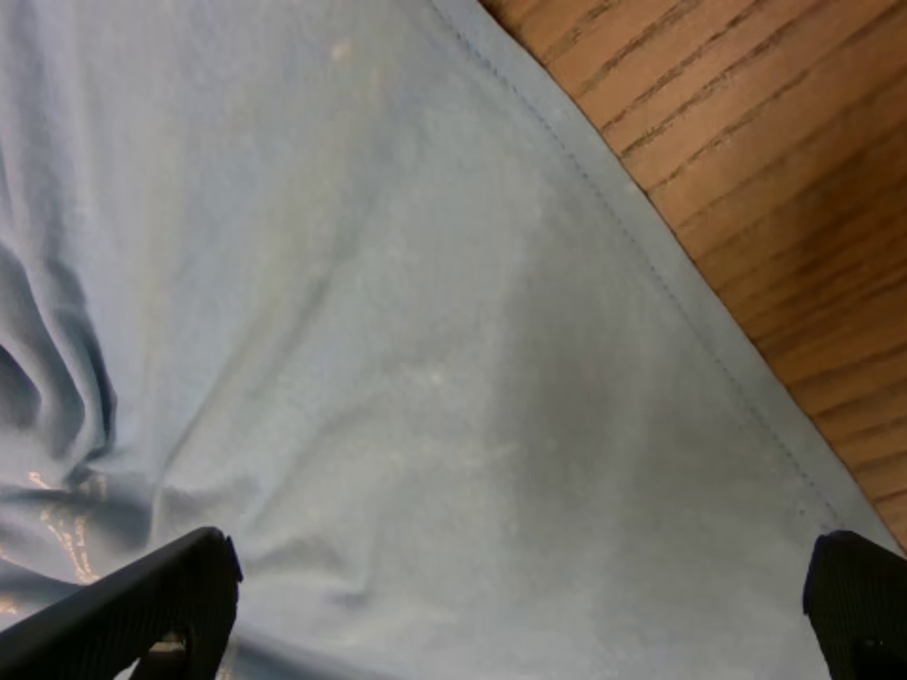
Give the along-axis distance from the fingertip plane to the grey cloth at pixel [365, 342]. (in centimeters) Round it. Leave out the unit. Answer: 10
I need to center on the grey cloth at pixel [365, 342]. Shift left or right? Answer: left
